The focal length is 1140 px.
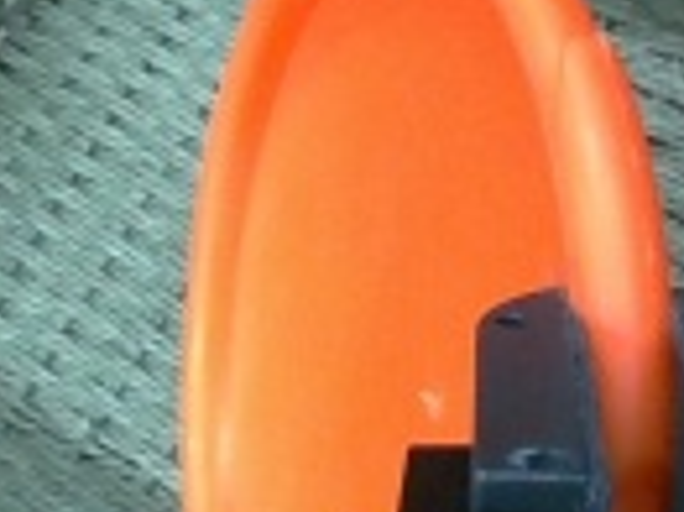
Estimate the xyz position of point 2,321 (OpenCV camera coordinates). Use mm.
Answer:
(-98, 20, 350)

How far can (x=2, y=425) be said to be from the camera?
336mm

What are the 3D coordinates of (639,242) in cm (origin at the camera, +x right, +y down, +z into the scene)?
(2.4, -0.1, 9.0)

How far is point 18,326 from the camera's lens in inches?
13.67

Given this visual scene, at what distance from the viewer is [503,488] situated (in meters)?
0.07

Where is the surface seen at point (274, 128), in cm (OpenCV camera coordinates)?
(-1.2, -2.3, 21.4)

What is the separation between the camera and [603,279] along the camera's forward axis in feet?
0.29

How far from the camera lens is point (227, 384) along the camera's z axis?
0.22m

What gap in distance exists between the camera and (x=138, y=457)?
31.3cm

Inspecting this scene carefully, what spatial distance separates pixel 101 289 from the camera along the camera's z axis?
1.113 feet

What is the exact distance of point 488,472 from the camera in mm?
73

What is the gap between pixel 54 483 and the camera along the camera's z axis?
32.1 cm
